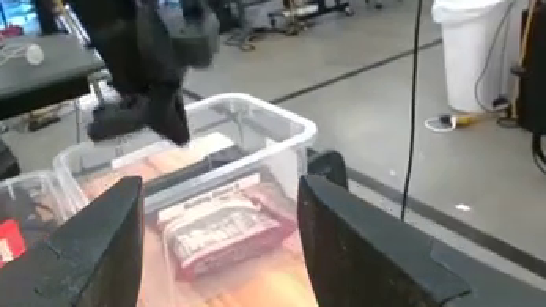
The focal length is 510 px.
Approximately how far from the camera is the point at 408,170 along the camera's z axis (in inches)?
89.63

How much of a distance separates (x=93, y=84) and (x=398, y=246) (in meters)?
0.943

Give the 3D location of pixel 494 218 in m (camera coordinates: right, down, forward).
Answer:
(0.768, 0.220, 2.002)

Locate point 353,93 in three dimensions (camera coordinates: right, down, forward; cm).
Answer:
(47.2, -37.1, 322.8)

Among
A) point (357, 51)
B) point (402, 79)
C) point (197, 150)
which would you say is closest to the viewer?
point (197, 150)

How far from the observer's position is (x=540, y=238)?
6.153 feet

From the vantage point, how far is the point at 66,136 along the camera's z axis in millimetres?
3004

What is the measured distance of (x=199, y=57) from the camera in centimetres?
44.7

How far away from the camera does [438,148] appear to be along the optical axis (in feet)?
8.208

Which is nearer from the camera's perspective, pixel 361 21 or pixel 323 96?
pixel 323 96

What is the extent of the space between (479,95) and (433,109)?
0.250 m

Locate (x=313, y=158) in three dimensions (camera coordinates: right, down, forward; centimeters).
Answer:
(5.0, 0.5, 69.6)

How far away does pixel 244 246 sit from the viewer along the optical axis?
550 millimetres

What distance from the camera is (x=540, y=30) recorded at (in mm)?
2186

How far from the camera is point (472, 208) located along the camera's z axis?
2.063 m

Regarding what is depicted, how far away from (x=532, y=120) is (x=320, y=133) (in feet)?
3.071

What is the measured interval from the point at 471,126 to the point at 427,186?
2.007ft

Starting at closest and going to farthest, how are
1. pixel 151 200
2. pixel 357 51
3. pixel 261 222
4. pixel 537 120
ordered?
pixel 151 200
pixel 261 222
pixel 537 120
pixel 357 51

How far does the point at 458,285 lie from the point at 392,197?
7.091ft

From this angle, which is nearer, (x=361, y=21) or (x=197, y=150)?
(x=197, y=150)

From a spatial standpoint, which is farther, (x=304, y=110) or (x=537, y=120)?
(x=304, y=110)

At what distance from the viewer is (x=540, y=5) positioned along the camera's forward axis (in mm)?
2193

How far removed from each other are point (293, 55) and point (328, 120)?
1310mm
